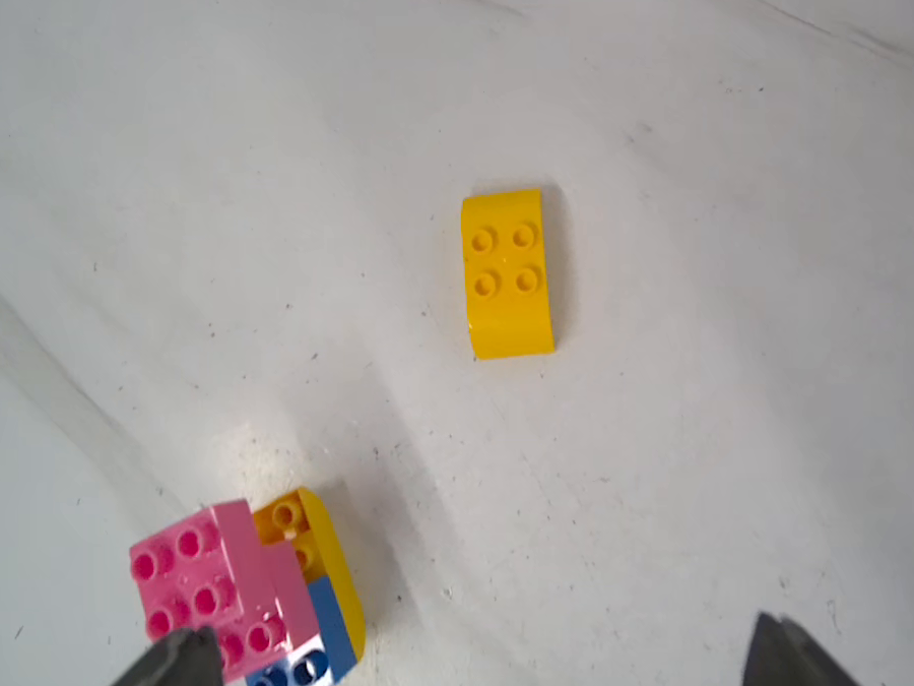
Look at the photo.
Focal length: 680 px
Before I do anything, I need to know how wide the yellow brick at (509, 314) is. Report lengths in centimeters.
3.2 cm
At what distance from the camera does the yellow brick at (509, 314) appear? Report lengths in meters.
0.260 m
